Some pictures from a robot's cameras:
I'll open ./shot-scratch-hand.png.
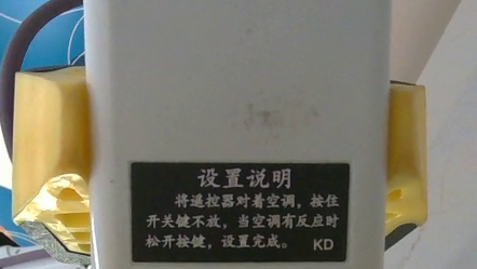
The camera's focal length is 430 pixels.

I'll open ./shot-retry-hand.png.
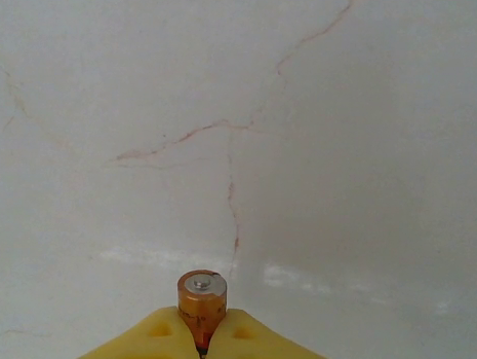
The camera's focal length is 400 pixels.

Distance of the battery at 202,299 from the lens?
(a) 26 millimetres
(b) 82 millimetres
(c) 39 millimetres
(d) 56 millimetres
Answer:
b
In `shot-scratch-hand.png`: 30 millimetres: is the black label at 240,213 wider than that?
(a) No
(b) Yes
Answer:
a
